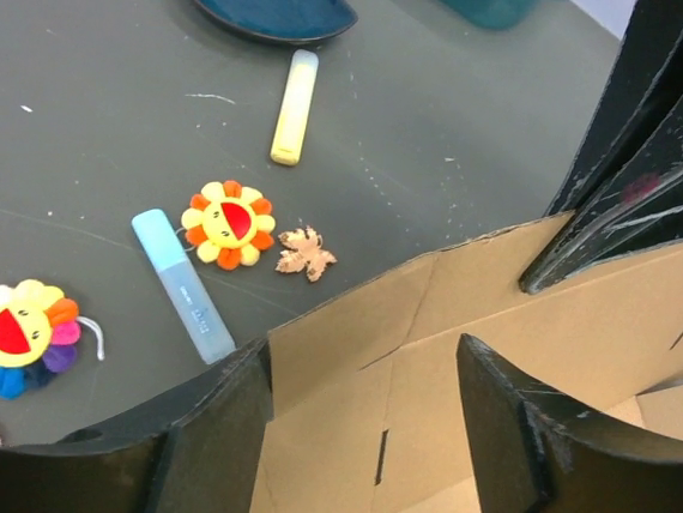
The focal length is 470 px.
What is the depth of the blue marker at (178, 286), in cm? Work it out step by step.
True span ≈ 2.2 cm
Edge pixels: (167, 293), (197, 277)
Apparent span = √((197 − 167)² + (293 − 277)²) = 34 px
Depth = focal length × true span / apparent span = 470 × 2.2 / 34 = 30.4 cm
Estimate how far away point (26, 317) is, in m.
0.285
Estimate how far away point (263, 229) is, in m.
0.353
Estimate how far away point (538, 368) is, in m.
0.266
